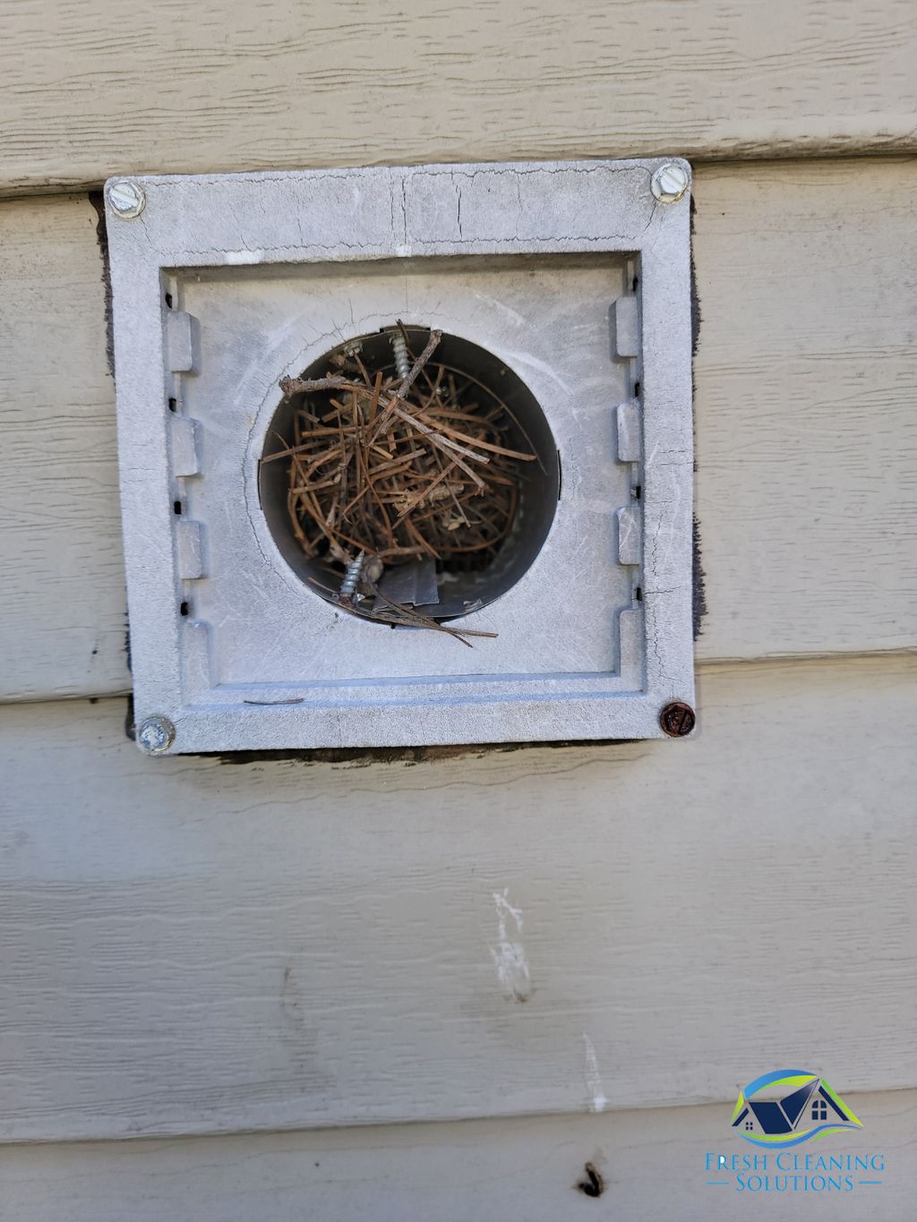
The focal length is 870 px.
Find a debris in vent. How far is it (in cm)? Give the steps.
Position in the image: (398, 475)
Edge pixels: (387, 331), (414, 625)
Span in the image = √((414 - 387)² + (625 - 331)²) = 295 px
True span ≈ 10.8 cm
Depth = focal length × true span / span in the image = 870 × 10.8 / 295 = 31.9 cm
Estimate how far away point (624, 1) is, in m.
0.268
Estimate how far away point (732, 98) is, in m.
0.272
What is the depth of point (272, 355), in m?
0.285
